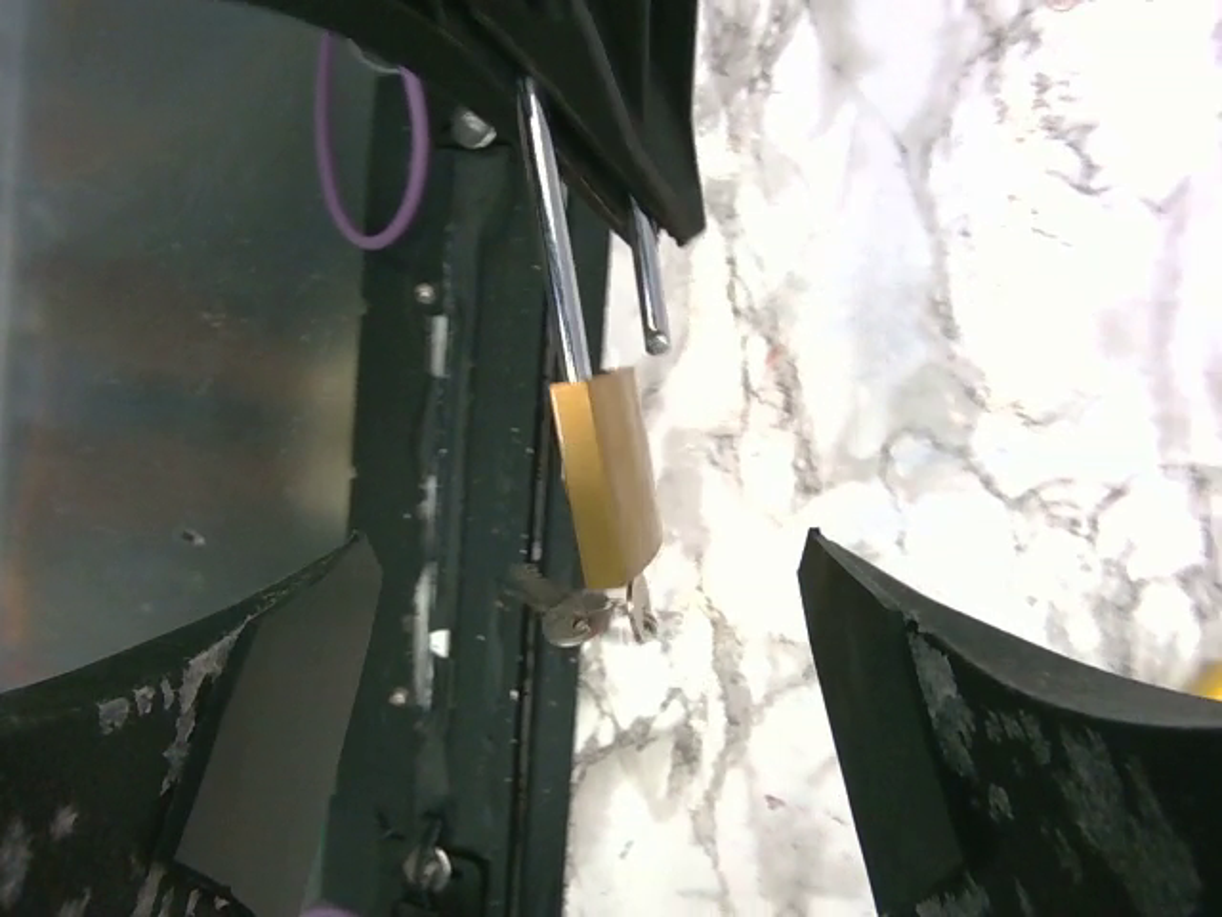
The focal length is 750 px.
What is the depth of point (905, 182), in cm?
35.0
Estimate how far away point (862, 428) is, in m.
0.356
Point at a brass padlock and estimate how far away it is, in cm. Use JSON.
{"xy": [596, 409], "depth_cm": 15.5}
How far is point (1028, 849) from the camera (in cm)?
6.8
